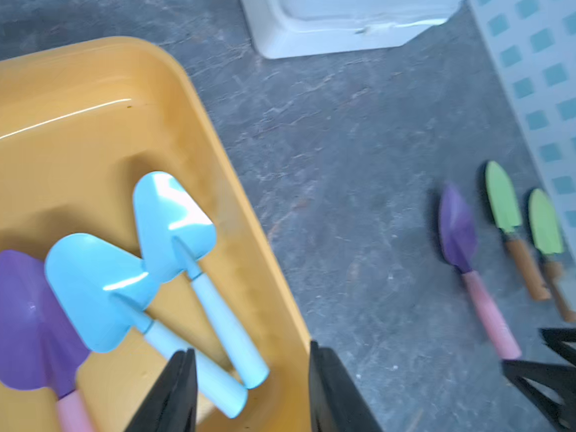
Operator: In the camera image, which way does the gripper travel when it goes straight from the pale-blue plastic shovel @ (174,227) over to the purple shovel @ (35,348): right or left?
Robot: Left.
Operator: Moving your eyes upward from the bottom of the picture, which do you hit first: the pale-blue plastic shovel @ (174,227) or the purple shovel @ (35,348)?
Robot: The purple shovel.
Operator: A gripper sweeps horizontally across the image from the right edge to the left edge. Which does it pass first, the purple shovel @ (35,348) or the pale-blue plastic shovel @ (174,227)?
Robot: The pale-blue plastic shovel.
